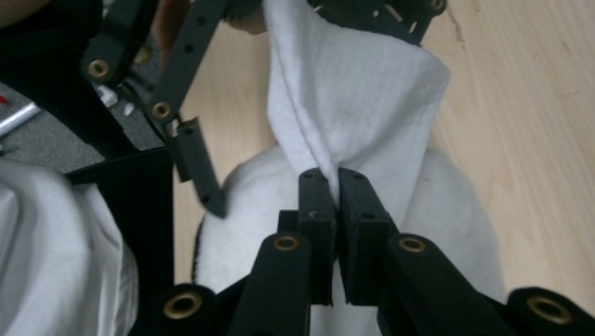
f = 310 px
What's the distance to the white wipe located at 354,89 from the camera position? 0.117 m
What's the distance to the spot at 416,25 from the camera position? 0.128 m
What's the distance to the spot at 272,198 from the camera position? 0.118 m
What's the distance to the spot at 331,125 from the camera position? 0.117 m
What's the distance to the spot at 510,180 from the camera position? 0.229 m
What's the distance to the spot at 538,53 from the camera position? 0.262 m
